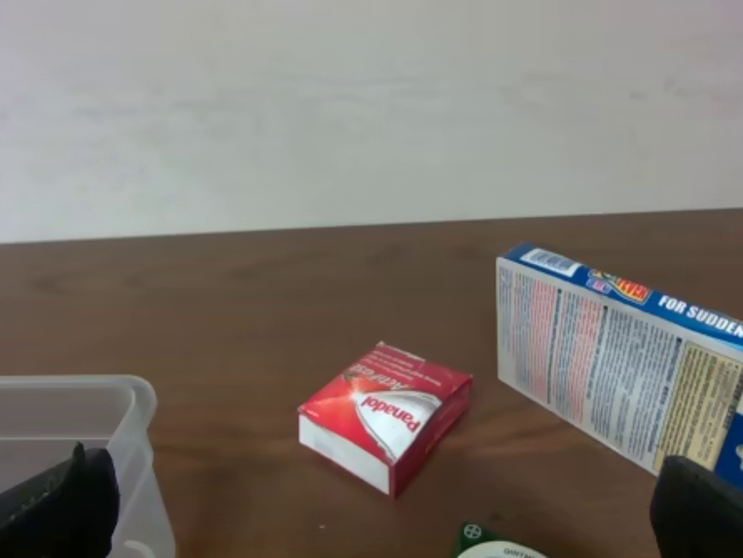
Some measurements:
[INFO] breadth of the red Panadol box located at <383, 411> (centimetres): 7.0
[INFO] farthest of the long blue printed carton located at <677, 381> and the red Panadol box located at <383, 411>: red Panadol box
